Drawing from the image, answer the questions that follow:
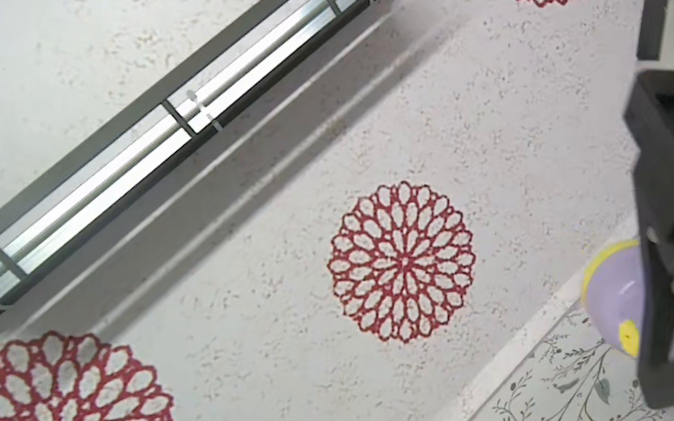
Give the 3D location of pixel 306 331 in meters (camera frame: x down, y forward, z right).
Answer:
(0.120, 0.589, -0.026)

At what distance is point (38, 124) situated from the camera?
55.0 centimetres

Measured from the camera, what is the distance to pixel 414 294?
59.6cm

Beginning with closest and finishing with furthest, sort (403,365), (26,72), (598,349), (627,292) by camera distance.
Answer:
(627,292) → (598,349) → (26,72) → (403,365)

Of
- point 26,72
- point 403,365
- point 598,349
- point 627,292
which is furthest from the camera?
point 403,365

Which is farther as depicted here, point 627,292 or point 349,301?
point 349,301

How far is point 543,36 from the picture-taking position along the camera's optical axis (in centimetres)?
59.2

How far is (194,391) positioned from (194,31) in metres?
0.330

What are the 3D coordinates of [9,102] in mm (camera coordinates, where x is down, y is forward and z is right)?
(-88, 547, -274)

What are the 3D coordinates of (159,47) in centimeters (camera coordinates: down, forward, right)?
(-14.3, 55.7, -15.6)

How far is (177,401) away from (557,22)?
55.8cm

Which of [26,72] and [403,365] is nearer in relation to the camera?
[26,72]

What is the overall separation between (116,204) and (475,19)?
0.395 metres

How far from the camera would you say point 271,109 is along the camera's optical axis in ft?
1.882

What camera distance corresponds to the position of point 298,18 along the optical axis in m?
0.497

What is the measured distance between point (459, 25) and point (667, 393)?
1.647 feet

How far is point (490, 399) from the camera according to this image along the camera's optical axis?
558 mm

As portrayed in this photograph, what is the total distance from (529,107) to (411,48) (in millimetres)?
149

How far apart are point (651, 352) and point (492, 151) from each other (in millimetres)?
455

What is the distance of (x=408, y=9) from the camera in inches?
22.88

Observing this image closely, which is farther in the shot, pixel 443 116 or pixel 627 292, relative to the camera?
pixel 443 116

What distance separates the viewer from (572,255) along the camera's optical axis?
60.6 cm

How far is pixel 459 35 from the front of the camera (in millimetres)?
587
